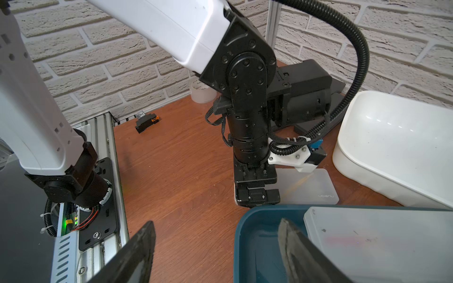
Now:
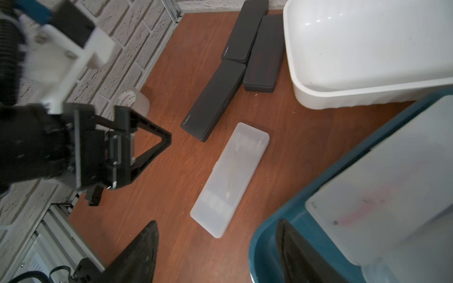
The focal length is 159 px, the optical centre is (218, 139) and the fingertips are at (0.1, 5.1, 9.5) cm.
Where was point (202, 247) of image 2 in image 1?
[197, 209]
